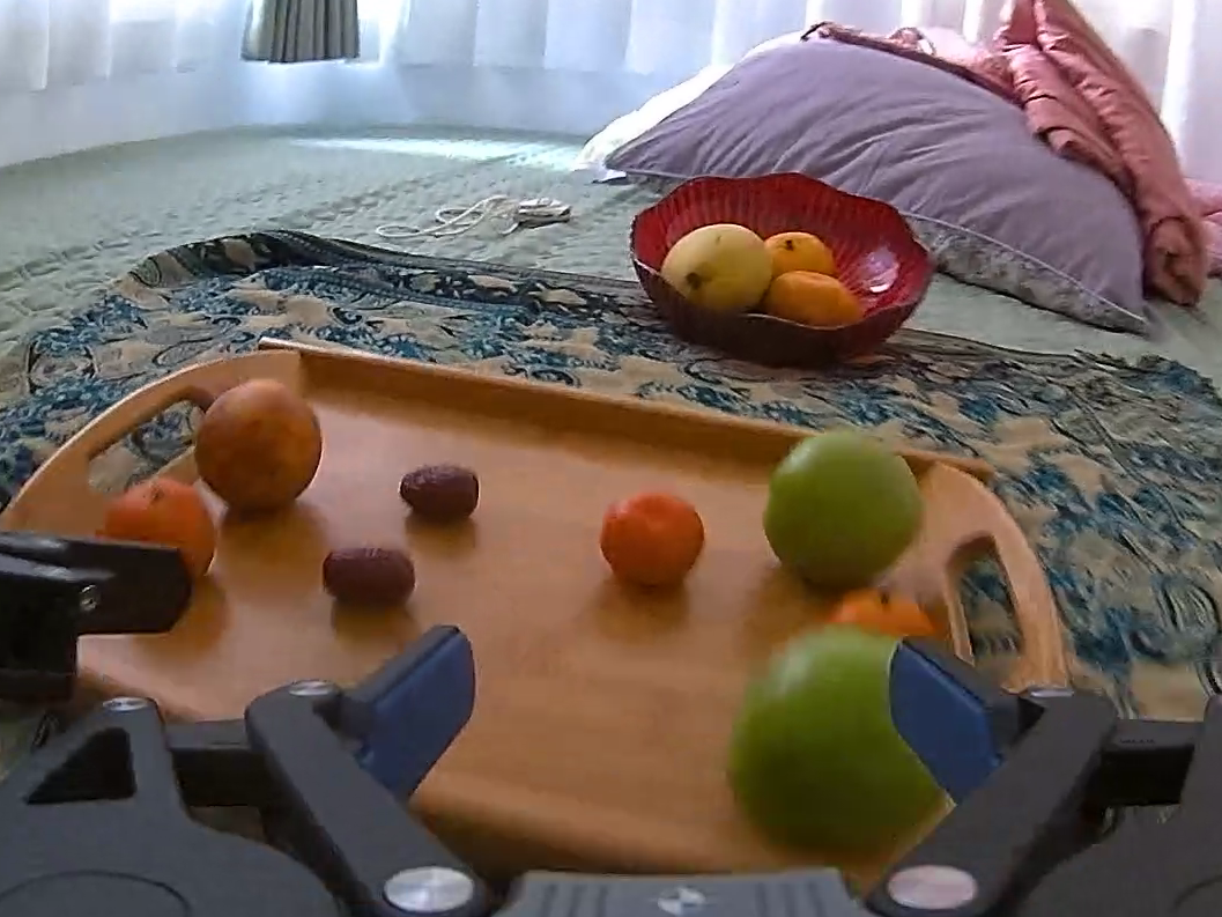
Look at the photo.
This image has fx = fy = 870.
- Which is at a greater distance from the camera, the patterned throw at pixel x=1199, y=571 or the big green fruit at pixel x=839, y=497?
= patterned throw
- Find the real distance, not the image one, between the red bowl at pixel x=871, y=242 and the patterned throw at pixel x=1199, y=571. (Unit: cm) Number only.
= 37.8
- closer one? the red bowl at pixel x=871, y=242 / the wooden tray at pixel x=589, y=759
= wooden tray
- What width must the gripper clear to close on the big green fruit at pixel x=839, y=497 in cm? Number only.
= 5.4
